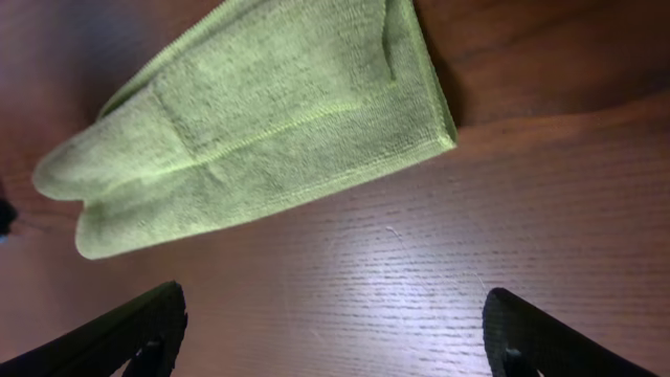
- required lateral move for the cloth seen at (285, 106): Left.
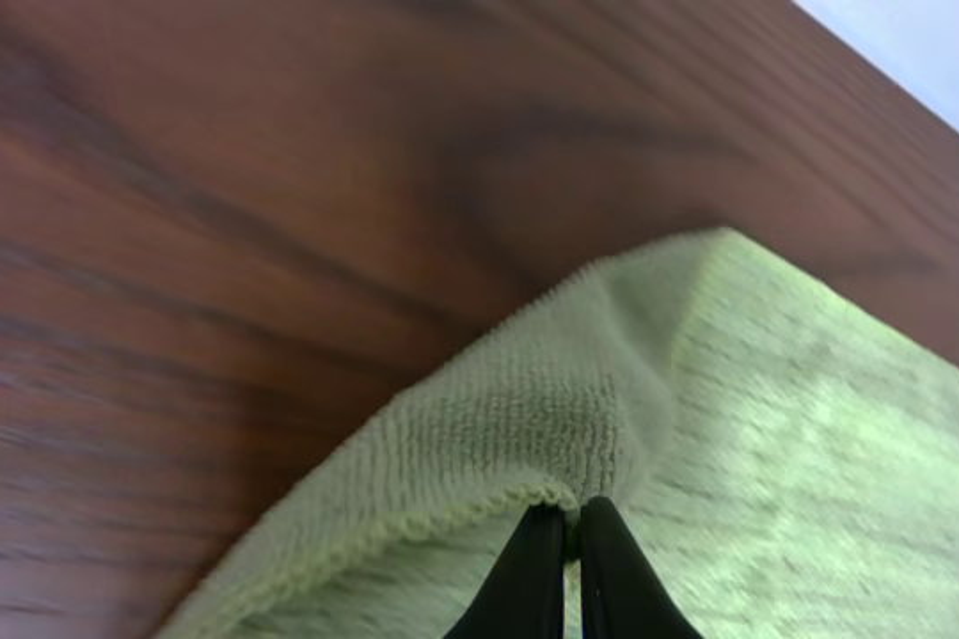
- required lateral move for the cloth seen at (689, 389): Right.
